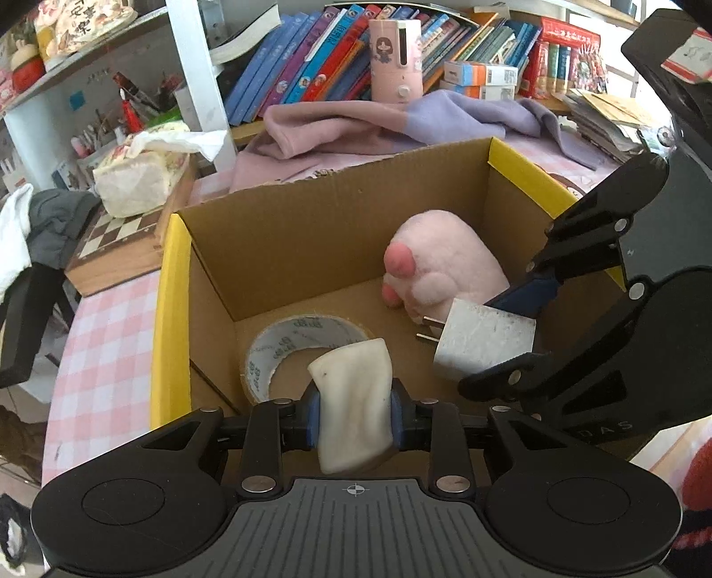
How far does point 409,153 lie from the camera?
211mm

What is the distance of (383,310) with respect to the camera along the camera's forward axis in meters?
0.270

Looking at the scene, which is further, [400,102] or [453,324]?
[400,102]

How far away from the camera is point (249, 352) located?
0.204 meters

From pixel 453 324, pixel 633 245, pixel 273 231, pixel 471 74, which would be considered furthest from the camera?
pixel 471 74

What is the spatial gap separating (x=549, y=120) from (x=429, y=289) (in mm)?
496

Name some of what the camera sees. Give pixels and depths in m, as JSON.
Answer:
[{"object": "white eraser", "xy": [354, 400], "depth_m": 0.131}, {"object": "box", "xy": [338, 209], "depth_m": 0.224}]

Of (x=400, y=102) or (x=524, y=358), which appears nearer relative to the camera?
(x=524, y=358)

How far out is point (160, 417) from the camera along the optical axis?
0.100 metres

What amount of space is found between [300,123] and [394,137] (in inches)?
5.35

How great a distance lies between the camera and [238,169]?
37.5 centimetres

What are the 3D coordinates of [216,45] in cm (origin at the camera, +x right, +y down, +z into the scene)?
(-22.0, -40.5, 35.9)

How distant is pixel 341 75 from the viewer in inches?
18.71

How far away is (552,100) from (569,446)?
2.684 ft

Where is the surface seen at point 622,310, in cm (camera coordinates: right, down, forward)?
(9.2, 0.1, 8.9)

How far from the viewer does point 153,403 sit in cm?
10.3

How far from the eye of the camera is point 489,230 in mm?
260

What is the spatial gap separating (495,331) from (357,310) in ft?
0.420
